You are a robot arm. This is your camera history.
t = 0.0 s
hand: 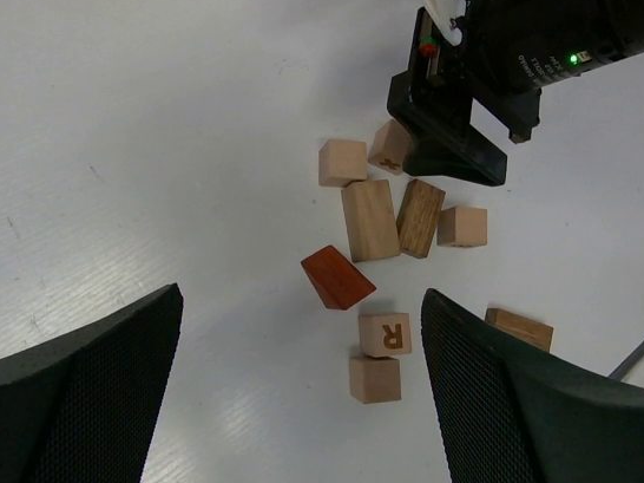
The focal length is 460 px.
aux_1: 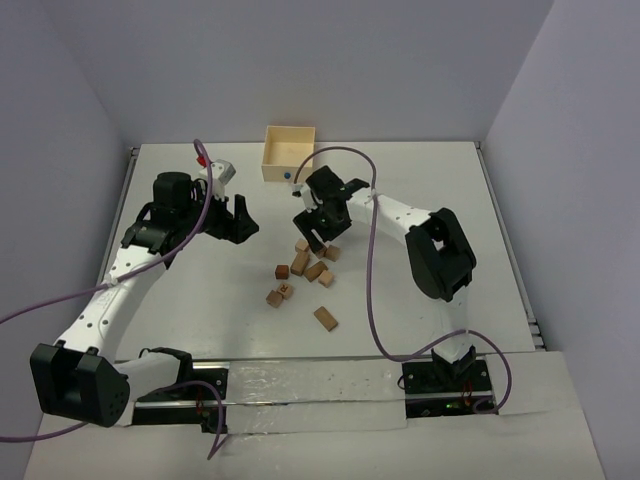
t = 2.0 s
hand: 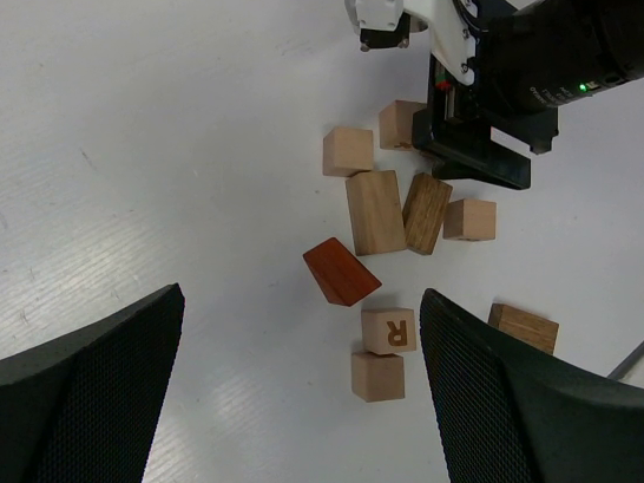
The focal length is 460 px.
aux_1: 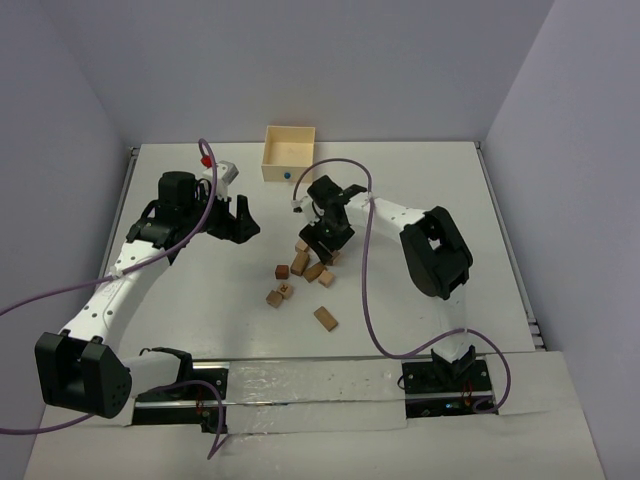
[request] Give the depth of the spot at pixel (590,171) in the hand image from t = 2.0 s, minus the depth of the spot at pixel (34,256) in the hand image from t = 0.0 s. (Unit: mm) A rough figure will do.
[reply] 122 millimetres.
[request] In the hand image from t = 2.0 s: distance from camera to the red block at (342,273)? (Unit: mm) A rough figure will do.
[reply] About 328 millimetres.
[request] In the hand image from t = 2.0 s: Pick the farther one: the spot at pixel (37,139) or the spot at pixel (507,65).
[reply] The spot at pixel (37,139).
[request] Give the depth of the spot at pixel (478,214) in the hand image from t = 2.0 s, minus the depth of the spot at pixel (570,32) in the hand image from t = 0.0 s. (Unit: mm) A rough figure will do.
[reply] 152 millimetres.
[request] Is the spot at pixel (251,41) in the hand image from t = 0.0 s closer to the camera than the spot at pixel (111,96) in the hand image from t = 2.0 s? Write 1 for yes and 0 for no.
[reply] 0
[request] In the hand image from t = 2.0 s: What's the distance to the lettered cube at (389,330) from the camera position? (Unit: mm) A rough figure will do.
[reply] About 330 millimetres.
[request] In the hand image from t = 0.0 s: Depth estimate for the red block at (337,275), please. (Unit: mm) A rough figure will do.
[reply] About 343 millimetres.
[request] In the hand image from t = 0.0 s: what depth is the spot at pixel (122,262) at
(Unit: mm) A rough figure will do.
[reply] About 324 millimetres.
